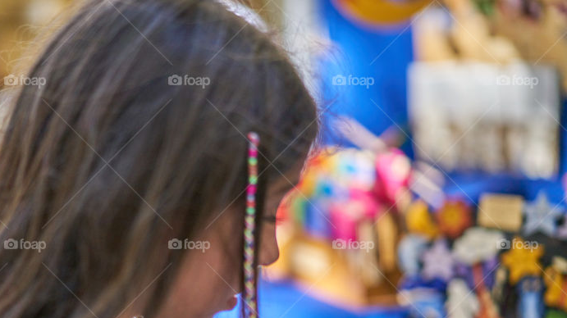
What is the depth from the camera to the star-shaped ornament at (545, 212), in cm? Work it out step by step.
Opposite edges: (542, 193), (542, 233)
True size across the view ≈ 4.3 cm
Apparent size = 233 - 193 = 40 px
Focal length ≈ 2300 px
Distance from the camera = focal length × true size / apparent size = 2300 × 4.3 / 40 = 247.2 cm
